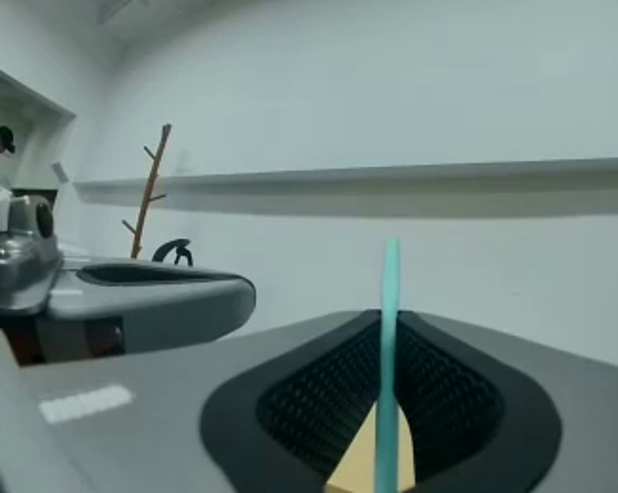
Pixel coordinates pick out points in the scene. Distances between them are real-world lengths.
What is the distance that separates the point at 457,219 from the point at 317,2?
144.8 centimetres

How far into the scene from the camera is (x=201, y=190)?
1625 mm

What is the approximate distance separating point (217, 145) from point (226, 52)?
0.744 meters

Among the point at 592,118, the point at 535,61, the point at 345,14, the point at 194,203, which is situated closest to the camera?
the point at 592,118

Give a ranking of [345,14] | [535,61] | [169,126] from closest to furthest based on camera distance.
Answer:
1. [535,61]
2. [345,14]
3. [169,126]

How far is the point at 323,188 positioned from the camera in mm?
1207

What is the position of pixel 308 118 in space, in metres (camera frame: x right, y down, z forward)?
(-0.021, -0.526, 1.128)

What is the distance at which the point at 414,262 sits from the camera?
970 mm

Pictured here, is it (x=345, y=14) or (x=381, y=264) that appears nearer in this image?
(x=381, y=264)

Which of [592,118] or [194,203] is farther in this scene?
[194,203]

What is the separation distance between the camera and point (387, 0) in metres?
1.030

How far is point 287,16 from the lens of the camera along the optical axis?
1.383 meters

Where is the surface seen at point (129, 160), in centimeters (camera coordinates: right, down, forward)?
(-128.2, -53.0, 190.3)

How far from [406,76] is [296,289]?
0.958m

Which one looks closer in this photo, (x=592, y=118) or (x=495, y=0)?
(x=592, y=118)

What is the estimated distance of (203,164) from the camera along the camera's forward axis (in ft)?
4.668

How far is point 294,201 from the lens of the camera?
127.5cm

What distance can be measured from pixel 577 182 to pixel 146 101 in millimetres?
2736

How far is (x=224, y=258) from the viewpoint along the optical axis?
4.741 ft

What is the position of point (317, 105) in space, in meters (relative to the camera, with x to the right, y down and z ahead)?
(0.015, -0.587, 1.118)

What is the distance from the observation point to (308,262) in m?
1.197

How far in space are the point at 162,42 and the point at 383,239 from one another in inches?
110.45

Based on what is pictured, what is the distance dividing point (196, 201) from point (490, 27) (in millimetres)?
1708
